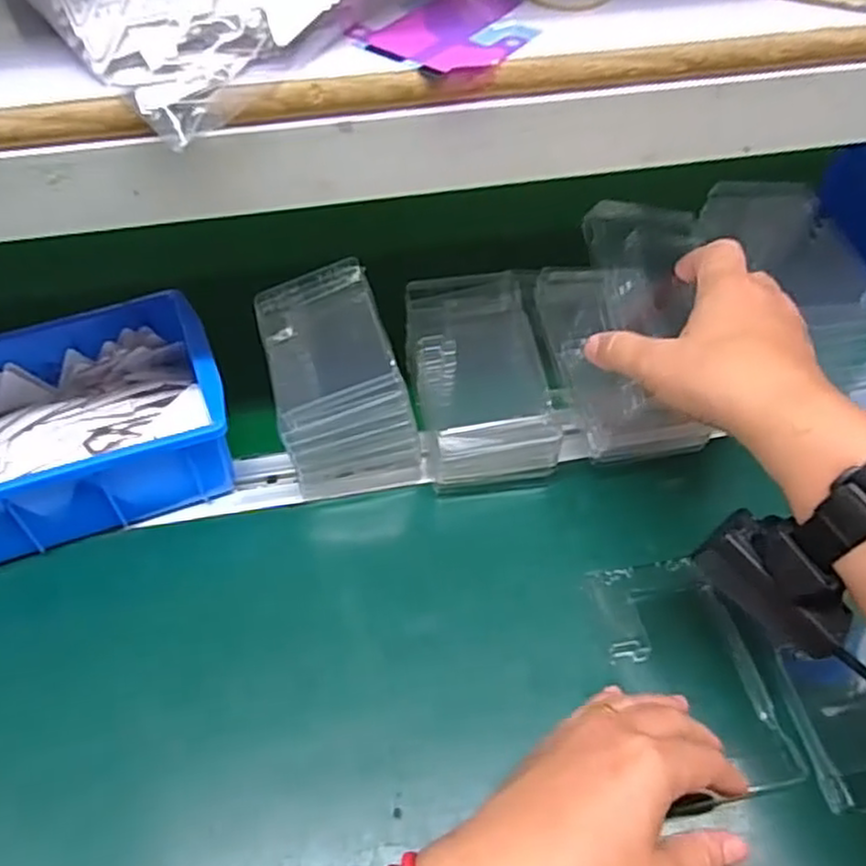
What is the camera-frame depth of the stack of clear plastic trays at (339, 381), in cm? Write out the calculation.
Edges: (307, 276), (365, 493)
Real size across the line of sight ≈ 14.3 cm
Size in the image = √((365 − 307)² + (493 − 276)²) = 225 px
Focal length ≈ 730 px
Distance from the camera = focal length × real size / size in the image = 730 × 14.3 / 225 = 46.4 cm
